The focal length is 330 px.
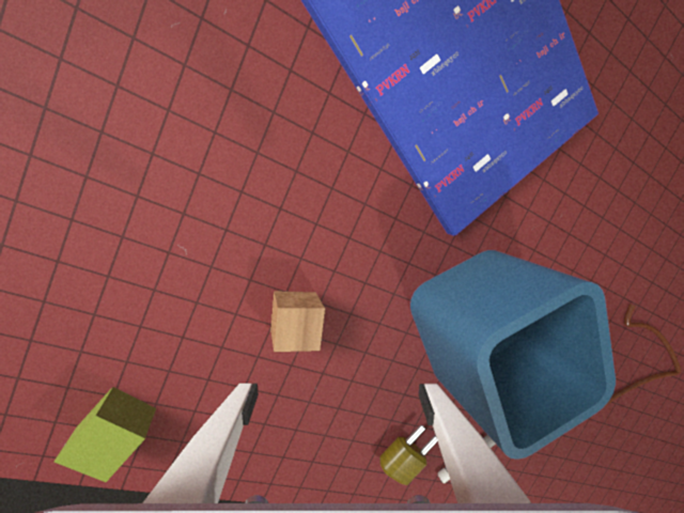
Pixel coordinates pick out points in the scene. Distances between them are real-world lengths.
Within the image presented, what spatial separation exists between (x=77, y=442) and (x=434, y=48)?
29.5 cm

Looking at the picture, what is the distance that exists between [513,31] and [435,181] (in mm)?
100

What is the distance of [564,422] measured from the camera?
8.06 inches

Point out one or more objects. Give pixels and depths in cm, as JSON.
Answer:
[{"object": "charger", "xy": [405, 457], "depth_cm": 25.5}, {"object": "book", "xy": [462, 89], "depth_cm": 20.3}, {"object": "cube", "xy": [296, 321], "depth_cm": 19.2}, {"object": "bin", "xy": [528, 363], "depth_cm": 25.3}, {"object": "block", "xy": [107, 435], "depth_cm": 18.1}]

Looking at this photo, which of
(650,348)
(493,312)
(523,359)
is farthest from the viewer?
(650,348)

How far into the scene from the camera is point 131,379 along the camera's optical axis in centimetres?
20.3

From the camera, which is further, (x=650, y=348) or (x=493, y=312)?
(x=650, y=348)

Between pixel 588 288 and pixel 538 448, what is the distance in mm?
104

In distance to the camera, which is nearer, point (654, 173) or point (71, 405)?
point (71, 405)

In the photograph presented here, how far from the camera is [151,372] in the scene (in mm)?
205

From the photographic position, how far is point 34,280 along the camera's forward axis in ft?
0.577

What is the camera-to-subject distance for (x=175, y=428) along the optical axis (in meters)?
0.218

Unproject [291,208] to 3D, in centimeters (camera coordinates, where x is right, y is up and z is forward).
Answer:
(-3.1, 2.9, 20.2)

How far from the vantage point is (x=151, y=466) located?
220mm

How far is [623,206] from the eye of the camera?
274mm

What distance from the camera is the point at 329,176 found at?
0.669 feet

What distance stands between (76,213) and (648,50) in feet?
1.282

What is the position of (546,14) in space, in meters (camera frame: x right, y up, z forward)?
(0.127, 0.150, 0.205)
